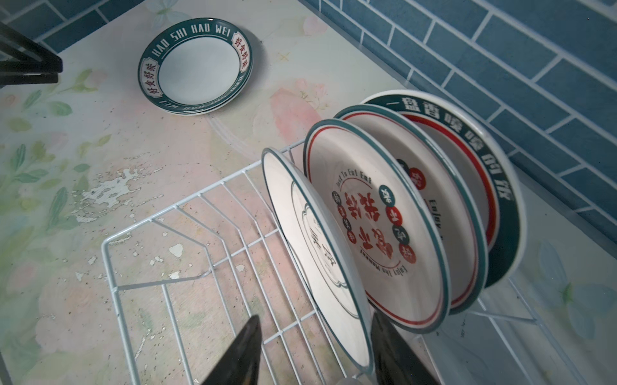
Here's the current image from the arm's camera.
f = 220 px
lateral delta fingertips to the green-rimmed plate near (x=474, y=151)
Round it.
Right 0.11 meters
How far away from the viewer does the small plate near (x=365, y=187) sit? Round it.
0.20 meters
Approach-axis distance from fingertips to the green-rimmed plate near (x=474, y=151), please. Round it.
0.09 meters
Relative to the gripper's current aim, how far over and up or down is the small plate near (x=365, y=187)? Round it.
Right 0.05 meters; up 0.01 meters
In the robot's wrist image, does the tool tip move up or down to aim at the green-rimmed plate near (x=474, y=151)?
Up
